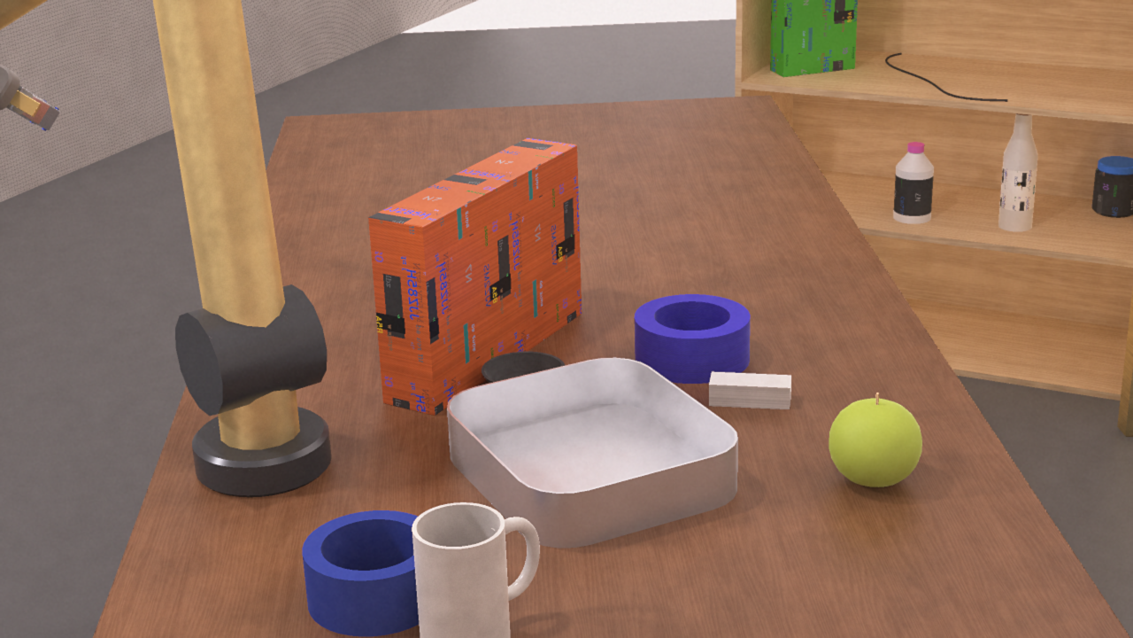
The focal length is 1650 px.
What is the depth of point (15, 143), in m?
4.217
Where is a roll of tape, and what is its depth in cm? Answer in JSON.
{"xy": [362, 591], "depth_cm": 120.3}
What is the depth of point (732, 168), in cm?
224.1
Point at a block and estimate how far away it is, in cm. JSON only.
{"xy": [750, 390], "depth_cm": 154.8}
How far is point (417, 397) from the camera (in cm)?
156.1
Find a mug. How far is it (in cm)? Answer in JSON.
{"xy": [467, 573], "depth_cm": 115.2}
